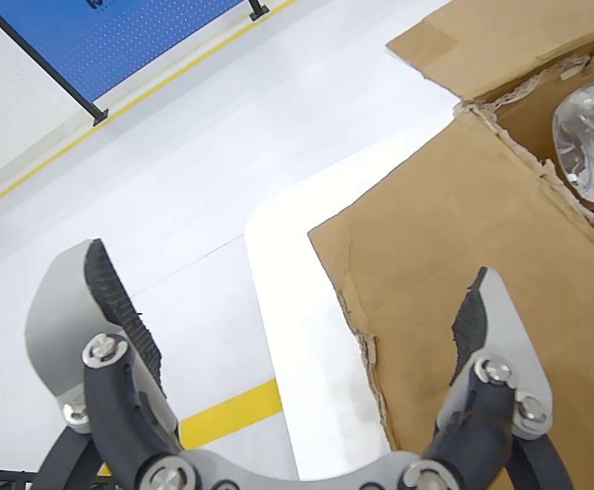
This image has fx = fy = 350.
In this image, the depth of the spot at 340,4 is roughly 82.0 in.
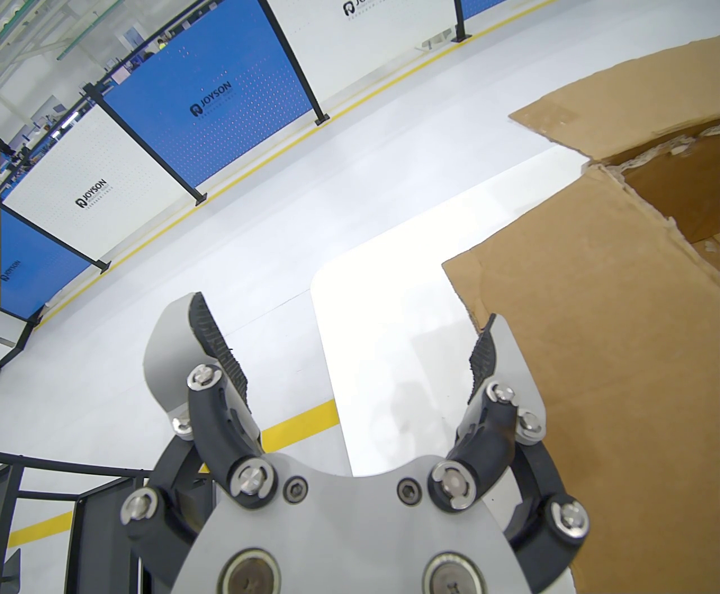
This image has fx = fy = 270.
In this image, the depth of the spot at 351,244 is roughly 55.5 in.
